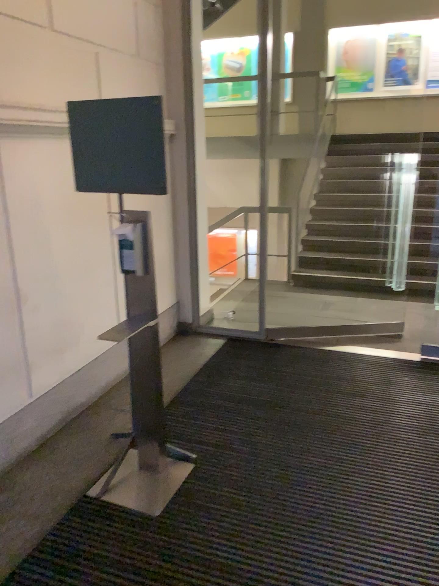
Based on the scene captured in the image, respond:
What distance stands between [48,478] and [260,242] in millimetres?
2395

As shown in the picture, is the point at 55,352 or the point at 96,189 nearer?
the point at 96,189

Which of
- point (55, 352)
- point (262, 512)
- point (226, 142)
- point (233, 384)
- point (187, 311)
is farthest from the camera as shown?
point (187, 311)

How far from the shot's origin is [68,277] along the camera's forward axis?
2877 millimetres

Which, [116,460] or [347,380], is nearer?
[116,460]

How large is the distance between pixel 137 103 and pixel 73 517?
6.15ft

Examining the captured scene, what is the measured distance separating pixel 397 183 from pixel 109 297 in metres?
2.50

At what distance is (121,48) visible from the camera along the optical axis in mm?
3209

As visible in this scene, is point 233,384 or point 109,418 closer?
point 109,418

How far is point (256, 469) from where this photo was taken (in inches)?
99.1

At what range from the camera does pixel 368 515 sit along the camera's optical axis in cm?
219

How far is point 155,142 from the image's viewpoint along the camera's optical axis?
2186 mm

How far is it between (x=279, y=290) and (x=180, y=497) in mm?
2623

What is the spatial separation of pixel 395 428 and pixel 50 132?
8.36 ft

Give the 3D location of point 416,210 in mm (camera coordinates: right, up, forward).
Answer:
(1647, 633, 4051)

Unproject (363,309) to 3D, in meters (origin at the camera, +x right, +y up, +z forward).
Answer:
(1.29, -0.20, 4.33)

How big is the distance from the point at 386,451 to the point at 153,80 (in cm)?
299

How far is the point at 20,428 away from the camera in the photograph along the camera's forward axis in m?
2.58

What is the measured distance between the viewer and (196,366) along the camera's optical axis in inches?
147

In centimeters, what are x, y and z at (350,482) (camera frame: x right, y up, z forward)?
(65, -97, 240)

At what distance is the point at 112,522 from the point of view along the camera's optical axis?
2.16 metres

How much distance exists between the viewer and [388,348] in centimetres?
404

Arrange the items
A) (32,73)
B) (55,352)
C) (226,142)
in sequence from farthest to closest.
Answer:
(226,142), (55,352), (32,73)
